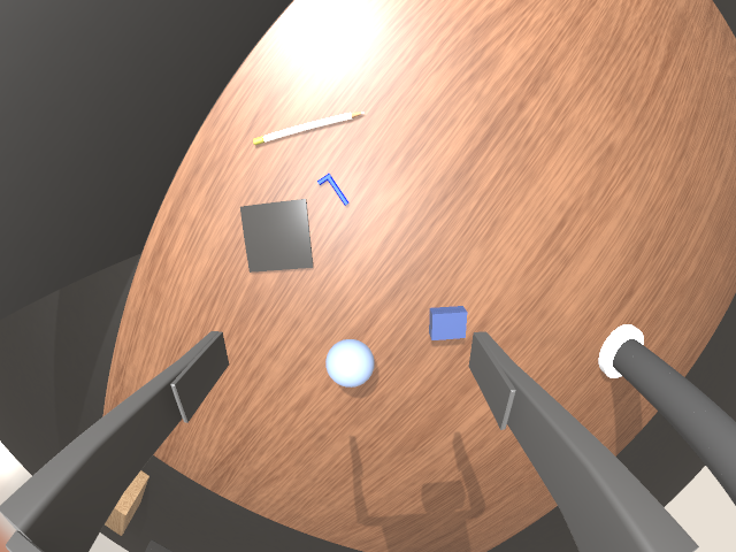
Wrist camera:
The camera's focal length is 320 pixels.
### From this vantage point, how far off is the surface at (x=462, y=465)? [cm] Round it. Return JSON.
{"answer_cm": 46}

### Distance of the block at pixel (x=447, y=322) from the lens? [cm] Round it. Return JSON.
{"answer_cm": 36}

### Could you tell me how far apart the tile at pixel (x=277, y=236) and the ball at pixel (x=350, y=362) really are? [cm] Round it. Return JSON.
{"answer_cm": 16}

